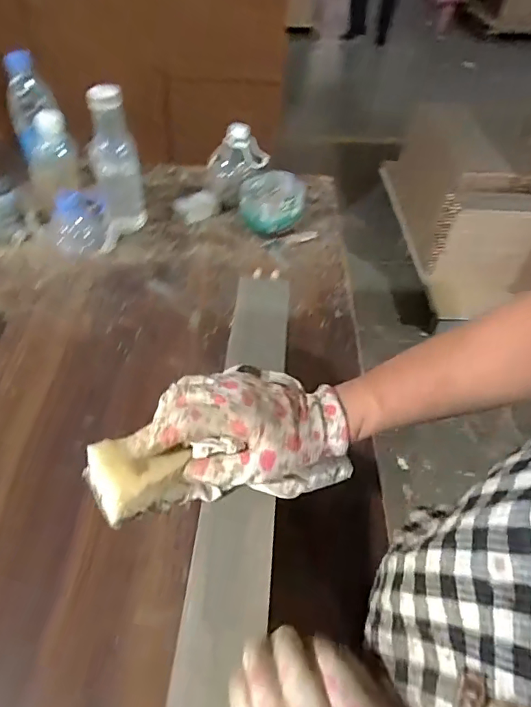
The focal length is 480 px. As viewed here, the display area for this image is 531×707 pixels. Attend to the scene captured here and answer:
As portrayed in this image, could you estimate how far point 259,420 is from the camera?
0.33 m

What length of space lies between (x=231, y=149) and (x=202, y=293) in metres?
0.28

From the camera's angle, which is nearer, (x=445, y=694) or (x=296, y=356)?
(x=445, y=694)

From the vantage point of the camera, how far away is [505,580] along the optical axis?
0.23m

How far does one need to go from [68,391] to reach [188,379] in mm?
289

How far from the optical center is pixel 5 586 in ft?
1.46

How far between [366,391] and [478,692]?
0.646ft

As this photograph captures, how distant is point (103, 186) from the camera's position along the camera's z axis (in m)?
0.74

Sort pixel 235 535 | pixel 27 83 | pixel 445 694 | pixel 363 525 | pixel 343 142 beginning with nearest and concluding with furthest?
pixel 445 694, pixel 235 535, pixel 363 525, pixel 27 83, pixel 343 142

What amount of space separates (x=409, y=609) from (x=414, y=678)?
1.37 inches

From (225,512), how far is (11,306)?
1.544 ft

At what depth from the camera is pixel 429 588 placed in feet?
0.89

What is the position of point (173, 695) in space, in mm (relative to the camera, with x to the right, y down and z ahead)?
(-55, 205, 283)

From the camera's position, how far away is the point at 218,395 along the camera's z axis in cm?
33.5

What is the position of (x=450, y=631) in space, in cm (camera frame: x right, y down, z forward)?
(9.9, 14.9, 25.7)

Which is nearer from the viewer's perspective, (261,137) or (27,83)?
(27,83)

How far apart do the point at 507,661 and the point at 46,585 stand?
41.7 cm

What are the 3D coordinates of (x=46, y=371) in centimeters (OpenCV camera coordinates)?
(-27.3, 2.2, 58.7)

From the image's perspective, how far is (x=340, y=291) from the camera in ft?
2.34

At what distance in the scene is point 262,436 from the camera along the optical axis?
33.0 cm

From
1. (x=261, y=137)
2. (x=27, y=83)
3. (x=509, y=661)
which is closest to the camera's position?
(x=509, y=661)

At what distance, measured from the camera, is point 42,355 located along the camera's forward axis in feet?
1.96
